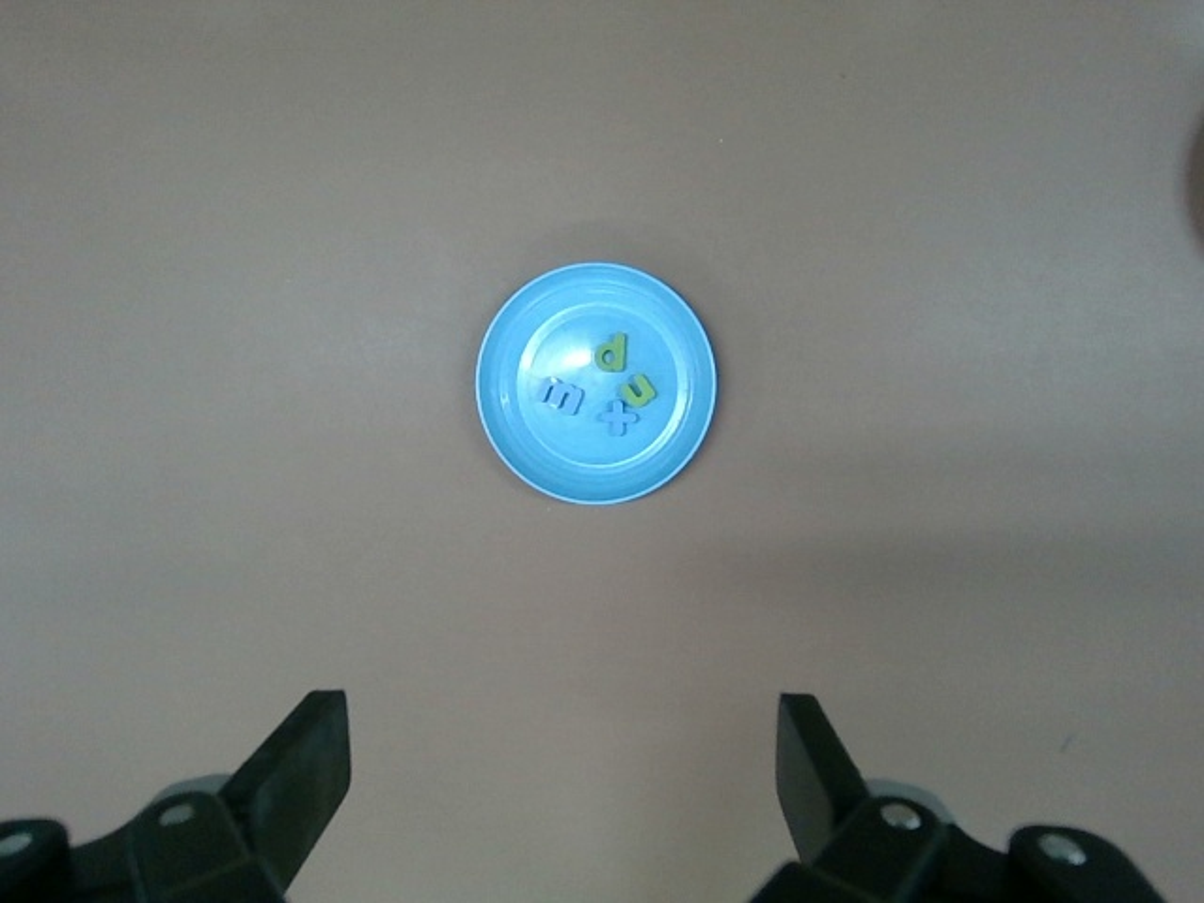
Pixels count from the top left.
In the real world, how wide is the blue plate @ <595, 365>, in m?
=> Somewhere near 0.199 meters.
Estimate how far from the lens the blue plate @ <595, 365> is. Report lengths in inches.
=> The blue plate @ <595, 365> sits about 24.3 inches away.
